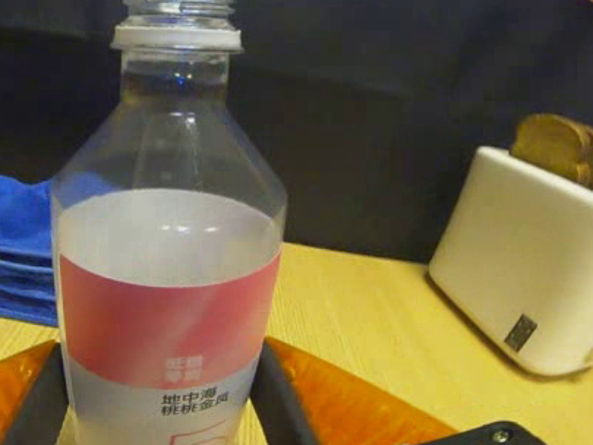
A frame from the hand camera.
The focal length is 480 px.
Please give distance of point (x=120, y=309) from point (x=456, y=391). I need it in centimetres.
~31.0 cm
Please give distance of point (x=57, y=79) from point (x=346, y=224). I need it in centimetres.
~35.1 cm
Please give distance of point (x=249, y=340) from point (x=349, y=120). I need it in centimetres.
~38.1 cm
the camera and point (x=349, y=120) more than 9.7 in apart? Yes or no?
yes
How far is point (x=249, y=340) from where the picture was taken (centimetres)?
~11.7 cm
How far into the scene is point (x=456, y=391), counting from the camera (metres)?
~0.326 m
